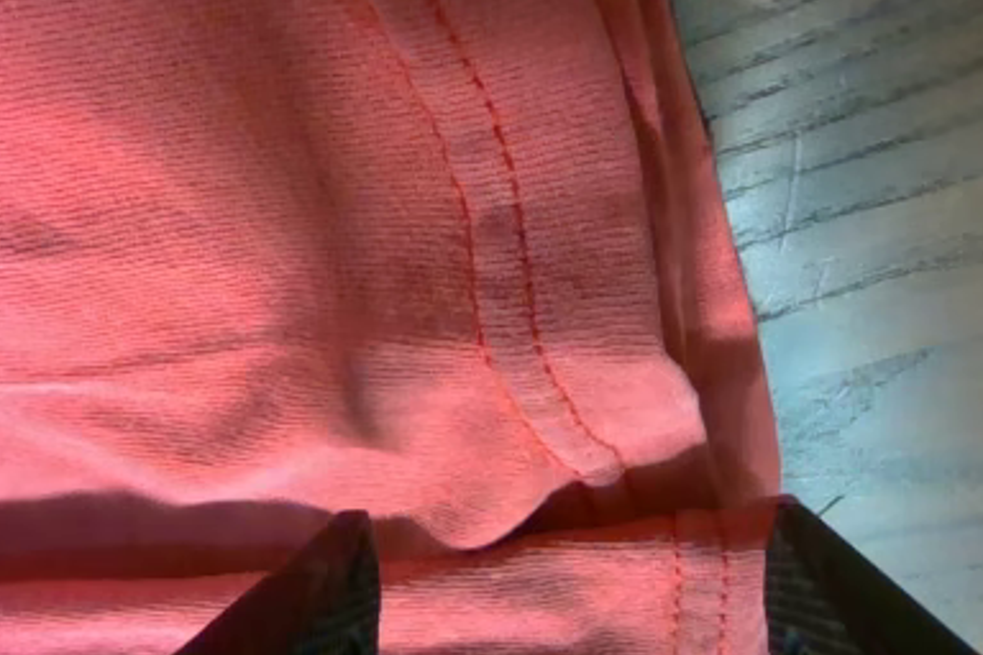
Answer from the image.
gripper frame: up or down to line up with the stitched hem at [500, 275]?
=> Up
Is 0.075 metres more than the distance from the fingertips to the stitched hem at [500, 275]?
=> Yes
